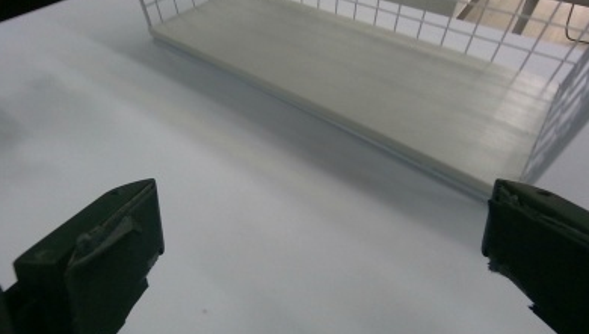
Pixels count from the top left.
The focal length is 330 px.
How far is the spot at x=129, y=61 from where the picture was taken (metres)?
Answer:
It's 0.353 metres away.
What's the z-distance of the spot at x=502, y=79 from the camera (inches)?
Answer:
About 11.6 inches.
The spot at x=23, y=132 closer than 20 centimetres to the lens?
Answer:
No.
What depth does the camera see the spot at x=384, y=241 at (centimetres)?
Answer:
It's 20.8 centimetres away.
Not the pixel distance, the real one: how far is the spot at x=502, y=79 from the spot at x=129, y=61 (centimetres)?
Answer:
I get 37.1 centimetres.
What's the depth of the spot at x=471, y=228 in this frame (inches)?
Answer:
It's roughly 8.3 inches from the lens.
